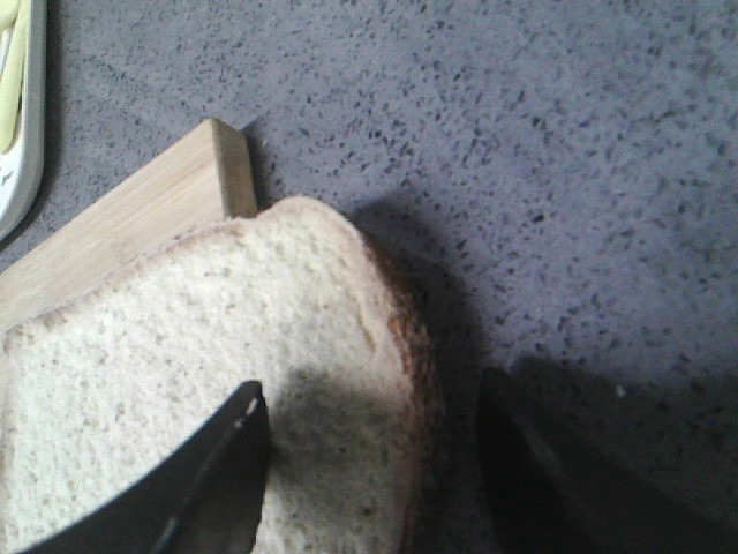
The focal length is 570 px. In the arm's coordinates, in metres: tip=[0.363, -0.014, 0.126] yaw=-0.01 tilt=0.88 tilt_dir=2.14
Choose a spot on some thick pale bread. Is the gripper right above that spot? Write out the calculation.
Thick pale bread: at (280, 299)
Going straight down, the gripper lands at: (379, 419)
Offset right in the picture ~ -0.024 m
Offset up in the picture ~ 0.030 m
Picture right, in the arm's axes = (cos(yaw), sin(yaw)) = (cos(-0.01), sin(-0.01)) = (1.000, -0.010)
Picture up, in the arm's axes = (-sin(yaw), cos(yaw)) = (0.010, 1.000)
Move = offset right * picture right + offset up * picture up = -0.024 * (1.000, -0.010) + 0.030 * (0.010, 1.000) = (-0.024, 0.030) m
Target = tip + move = (0.363, -0.014) + (-0.024, 0.030) = (0.339, 0.016) m
Length of the move = sqrt((-0.024)**2 + 0.030**2) = 0.038 m
Lined up (within 0.02 m)? 0.038 >= 0.02, so no
